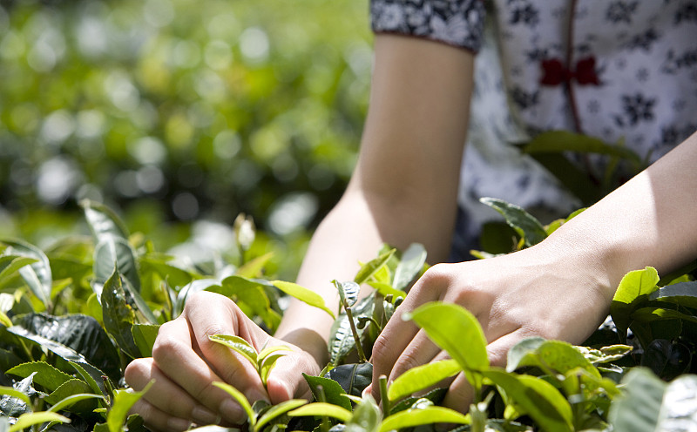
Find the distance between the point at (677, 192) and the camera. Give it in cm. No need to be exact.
55 cm, roughly.

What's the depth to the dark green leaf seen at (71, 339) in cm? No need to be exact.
The dark green leaf seen at (71, 339) sits about 61 cm away.

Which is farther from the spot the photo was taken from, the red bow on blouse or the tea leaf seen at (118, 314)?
The red bow on blouse sits farther back.

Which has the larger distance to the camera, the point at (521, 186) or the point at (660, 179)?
The point at (521, 186) is the farther one.

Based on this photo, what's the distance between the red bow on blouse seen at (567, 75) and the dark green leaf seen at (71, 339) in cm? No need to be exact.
Around 42 cm.

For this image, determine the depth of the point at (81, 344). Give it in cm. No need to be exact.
61 cm.

